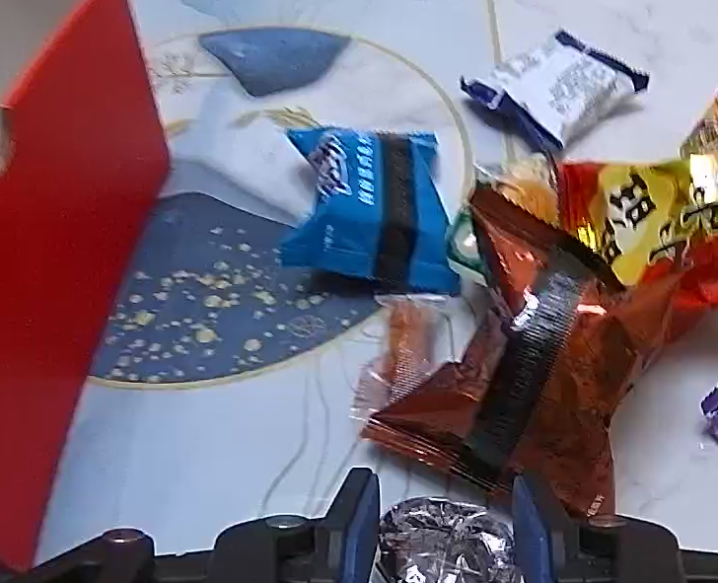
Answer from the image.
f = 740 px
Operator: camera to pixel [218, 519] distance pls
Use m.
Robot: Approximately 0.239 m
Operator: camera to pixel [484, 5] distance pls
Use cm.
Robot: Approximately 43.0 cm
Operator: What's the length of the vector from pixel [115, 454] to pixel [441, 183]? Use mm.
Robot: Approximately 182 mm
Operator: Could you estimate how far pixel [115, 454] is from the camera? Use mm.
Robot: Approximately 257 mm
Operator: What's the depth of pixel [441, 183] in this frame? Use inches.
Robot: Approximately 13.1 in
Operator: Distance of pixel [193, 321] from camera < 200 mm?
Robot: No
